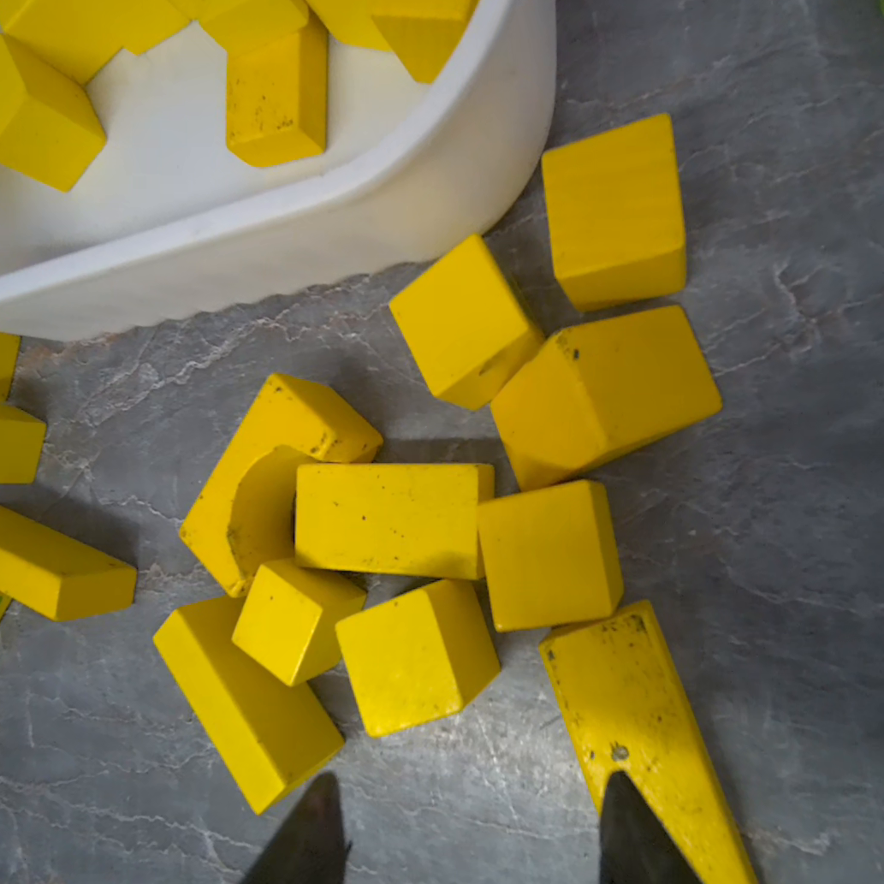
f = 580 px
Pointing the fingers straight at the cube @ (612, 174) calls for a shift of 3.2 cm to the right and 8.8 cm up.
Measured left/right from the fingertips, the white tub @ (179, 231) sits 6.5 cm to the left.
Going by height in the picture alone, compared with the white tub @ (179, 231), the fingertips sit lower.
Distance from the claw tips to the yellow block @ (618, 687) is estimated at 6.1 cm.
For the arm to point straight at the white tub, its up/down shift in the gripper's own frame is 7.7 cm up.
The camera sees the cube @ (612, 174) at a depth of 13.2 cm.
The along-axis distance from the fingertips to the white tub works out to 7.5 cm.
